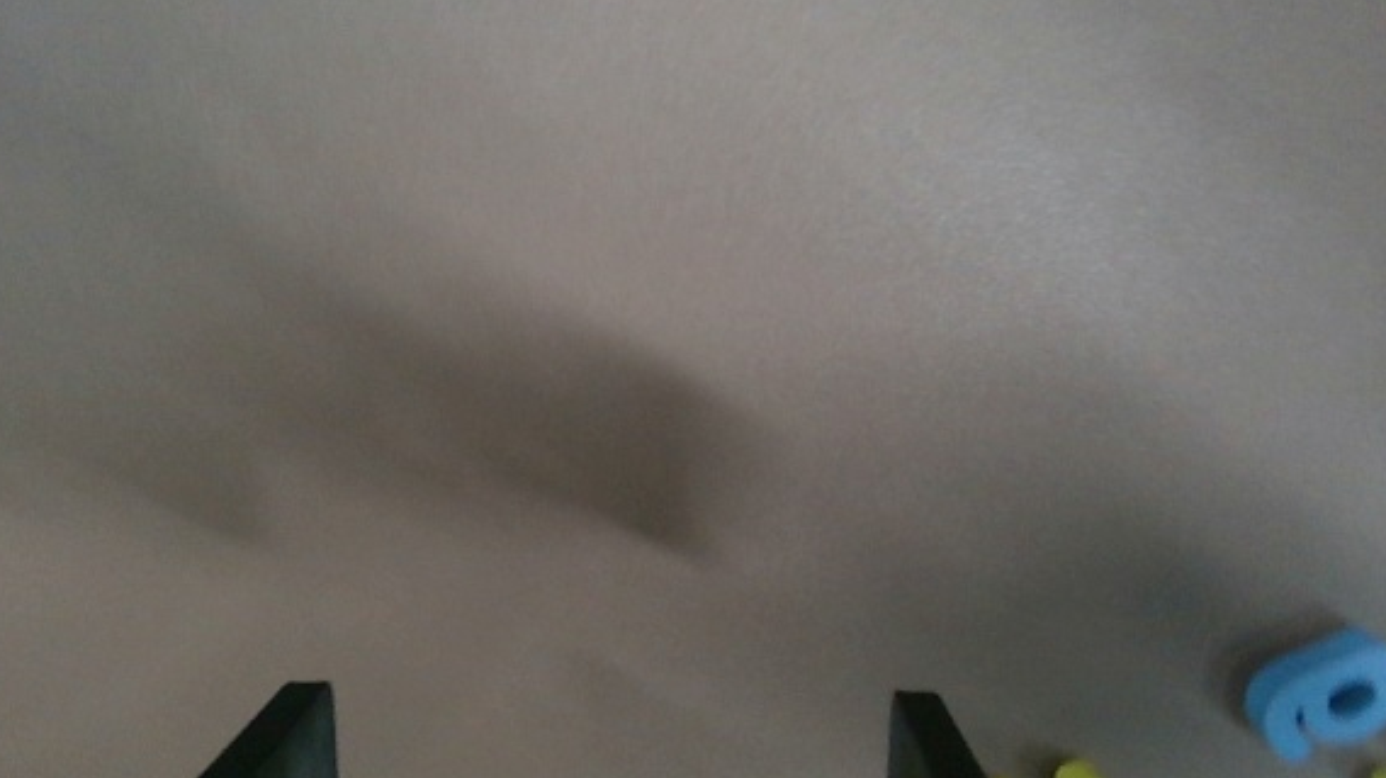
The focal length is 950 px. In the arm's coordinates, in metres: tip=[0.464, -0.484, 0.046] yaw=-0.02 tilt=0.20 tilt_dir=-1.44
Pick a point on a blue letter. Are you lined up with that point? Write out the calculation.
Blue letter: pixel (1326, 691)
Going straight down, the gripper lands at: (620, 585)
Error right in the picture ≈ 0.168 m
Error up in the picture ≈ -0.033 m
Picture right, in the arm's axes = (cos(yaw), sin(yaw)) = (cos(-0.02), sin(-0.02)) = (1.000, -0.020)
Picture up, in the arm's axes = (-sin(yaw), cos(yaw)) = (0.020, 1.000)
Move = error right × picture right + error up × picture up = 0.168 × (1.000, -0.020) + (-0.033) × (0.020, 1.000) = (0.167, -0.036) m
Target = tip + move = (0.464, -0.484) + (0.167, -0.036) = (0.631, -0.520) m
Distance to move = √(0.167² + (-0.036)²) = 0.171 m
Lined up (within 0.02 m)? 0.171 ≥ 0.02, so no
